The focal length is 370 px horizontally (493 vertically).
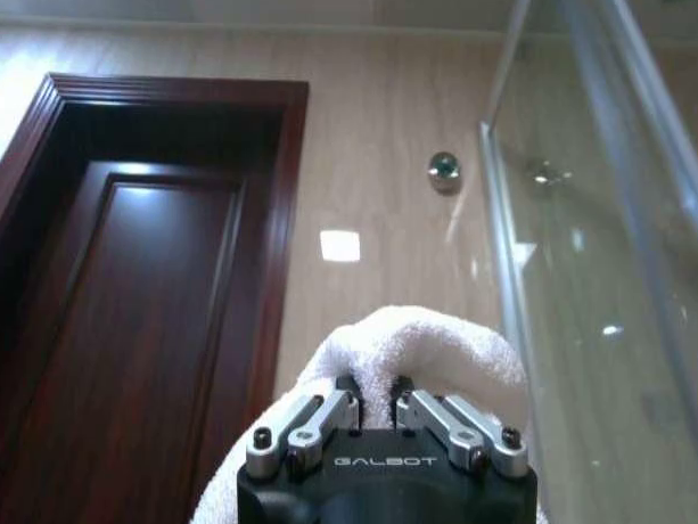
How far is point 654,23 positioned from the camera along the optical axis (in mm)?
1068

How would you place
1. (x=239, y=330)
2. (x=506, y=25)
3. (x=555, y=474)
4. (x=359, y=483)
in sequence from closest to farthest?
1. (x=359, y=483)
2. (x=555, y=474)
3. (x=239, y=330)
4. (x=506, y=25)

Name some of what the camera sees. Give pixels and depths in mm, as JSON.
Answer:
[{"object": "towel", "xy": [425, 345], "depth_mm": 205}]

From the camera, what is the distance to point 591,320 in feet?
2.128

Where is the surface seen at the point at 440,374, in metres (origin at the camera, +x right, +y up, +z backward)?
(0.051, -0.047, -0.206)

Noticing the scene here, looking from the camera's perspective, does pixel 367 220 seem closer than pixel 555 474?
No

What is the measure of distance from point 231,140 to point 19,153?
0.617 m

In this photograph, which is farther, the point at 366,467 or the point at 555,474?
the point at 555,474

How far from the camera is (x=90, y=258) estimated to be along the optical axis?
1115 millimetres

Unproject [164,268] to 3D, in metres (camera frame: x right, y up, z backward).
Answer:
(-0.544, -0.014, -1.093)

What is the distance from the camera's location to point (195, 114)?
1247mm

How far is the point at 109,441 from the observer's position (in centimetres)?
89.5

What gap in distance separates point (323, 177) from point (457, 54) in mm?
655

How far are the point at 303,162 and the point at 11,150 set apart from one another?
88.8 cm

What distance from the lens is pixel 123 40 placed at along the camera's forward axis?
1.412 meters

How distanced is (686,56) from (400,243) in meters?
0.954

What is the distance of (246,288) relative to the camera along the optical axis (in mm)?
1056

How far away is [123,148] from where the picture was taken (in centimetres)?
130.6
